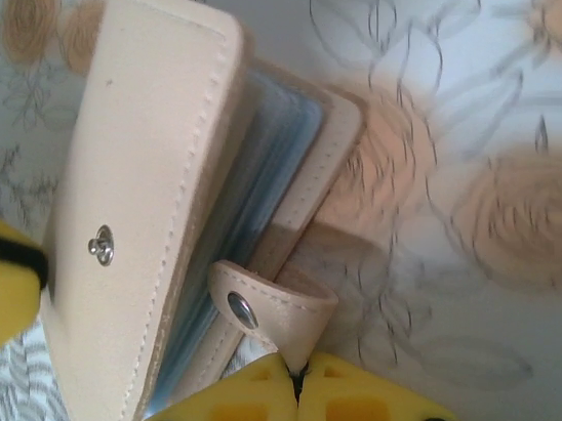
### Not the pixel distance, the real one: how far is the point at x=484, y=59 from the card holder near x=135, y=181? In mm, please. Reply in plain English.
Straight-line distance, the point at x=484, y=59 to the card holder near x=135, y=181: 74 millimetres.

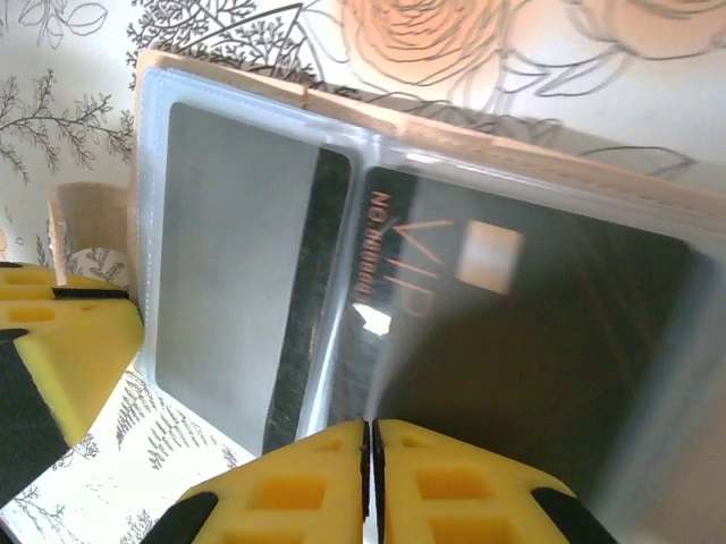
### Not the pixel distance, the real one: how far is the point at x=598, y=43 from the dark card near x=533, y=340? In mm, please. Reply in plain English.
Straight-line distance, the point at x=598, y=43 to the dark card near x=533, y=340: 50 millimetres.

